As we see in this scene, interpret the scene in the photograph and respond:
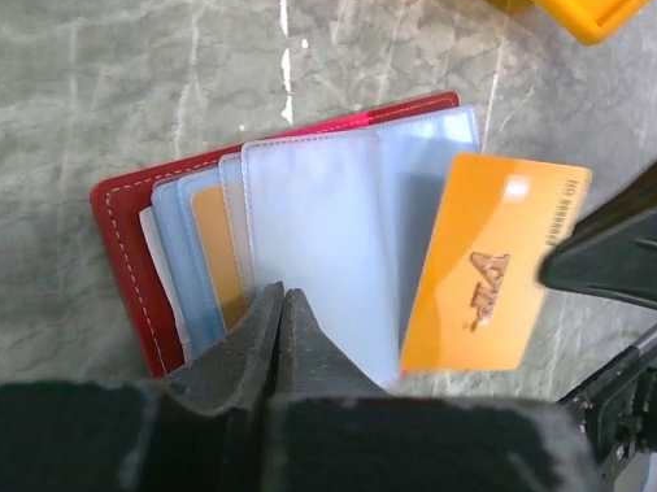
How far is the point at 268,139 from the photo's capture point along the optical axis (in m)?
0.148

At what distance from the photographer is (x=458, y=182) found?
0.559 feet

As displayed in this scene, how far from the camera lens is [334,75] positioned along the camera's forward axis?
0.582ft

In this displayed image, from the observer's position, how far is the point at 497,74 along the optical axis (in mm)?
256

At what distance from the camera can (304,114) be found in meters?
0.169

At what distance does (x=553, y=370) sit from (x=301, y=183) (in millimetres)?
246

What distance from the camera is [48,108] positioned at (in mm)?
115

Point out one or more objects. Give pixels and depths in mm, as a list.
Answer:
- red cover (126, 249): 127 mm
- orange credit card (491, 264): 186 mm

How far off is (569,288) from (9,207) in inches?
7.19

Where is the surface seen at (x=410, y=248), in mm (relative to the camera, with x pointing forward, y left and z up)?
(193, -31, -1)

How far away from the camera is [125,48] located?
0.126m

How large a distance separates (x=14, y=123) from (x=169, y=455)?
102mm

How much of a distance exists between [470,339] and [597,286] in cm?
5.0

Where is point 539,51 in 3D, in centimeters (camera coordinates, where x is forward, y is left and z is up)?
(28.6, -11.8, 10.9)

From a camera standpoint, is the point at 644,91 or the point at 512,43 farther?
the point at 644,91

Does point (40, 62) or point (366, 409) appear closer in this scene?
point (366, 409)

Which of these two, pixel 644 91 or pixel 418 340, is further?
pixel 644 91

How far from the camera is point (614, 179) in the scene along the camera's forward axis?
38.1 cm
